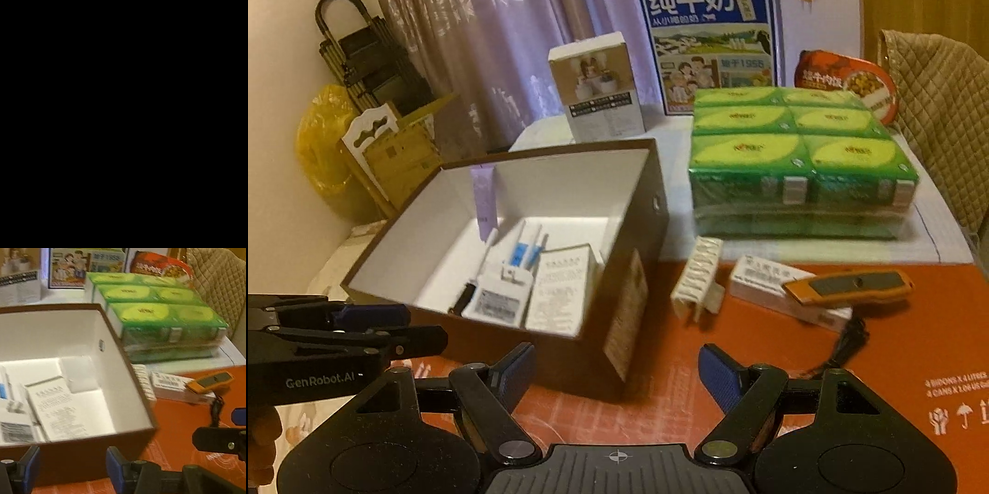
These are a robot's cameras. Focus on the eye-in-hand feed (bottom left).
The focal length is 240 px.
How far into the scene is the small white box located at (12, 266), counting from the camera?
a: 92.5 centimetres
b: 47.3 centimetres
-> b
How far into the scene is the white carton located at (173, 384), counting from the camera?
a: 42.5 centimetres
b: 72.7 centimetres
c: 24.9 centimetres
-> a
How far into the scene is the orange knife located at (211, 381), counting from the camera?
a: 76.6 centimetres
b: 23.8 centimetres
c: 42.7 centimetres
-> c
How far into the scene is the barcoded packet located at (17, 432), counting from the camera?
a: 11.8 centimetres
b: 7.9 centimetres
c: 26.5 centimetres
d: 17.7 centimetres
-> c
How far into the scene is the brown box located at (59, 460), counting from the camera?
a: 5.9 centimetres
b: 41.4 centimetres
c: 21.7 centimetres
d: 11.3 centimetres
-> c
How far into the scene is the spot at (48, 406), counting from the camera?
a: 57.9 centimetres
b: 31.3 centimetres
-> b
Estimate depth: the spot at (42, 474).
a: 23.3 centimetres
b: 13.4 centimetres
-> a
